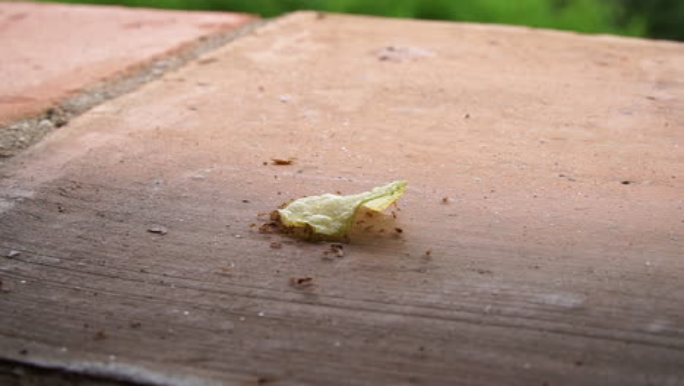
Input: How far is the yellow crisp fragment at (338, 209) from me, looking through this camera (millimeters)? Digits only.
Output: 280
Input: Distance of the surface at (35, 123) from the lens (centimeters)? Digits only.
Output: 32.9
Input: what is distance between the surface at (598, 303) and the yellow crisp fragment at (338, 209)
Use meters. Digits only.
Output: 0.061
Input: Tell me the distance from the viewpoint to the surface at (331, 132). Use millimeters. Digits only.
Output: 327
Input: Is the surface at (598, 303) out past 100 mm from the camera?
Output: yes
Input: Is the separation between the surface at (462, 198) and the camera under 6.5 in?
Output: no
